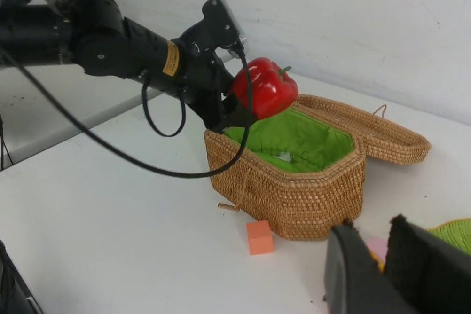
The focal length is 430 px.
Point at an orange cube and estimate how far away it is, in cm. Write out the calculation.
Location: (258, 228)
Endpoints: (258, 221), (262, 253)
Span in the image = √((262 − 258)² + (253 − 221)²) = 32 px
Real span ≈ 4.8 cm
Distance from the camera = focal length × real span ÷ span in the image = 430 × 4.8 ÷ 32 = 64.5 cm
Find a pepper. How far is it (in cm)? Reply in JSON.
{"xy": [275, 89], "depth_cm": 55.2}
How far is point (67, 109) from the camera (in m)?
1.189
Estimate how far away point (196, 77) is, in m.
0.499
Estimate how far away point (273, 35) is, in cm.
119.6
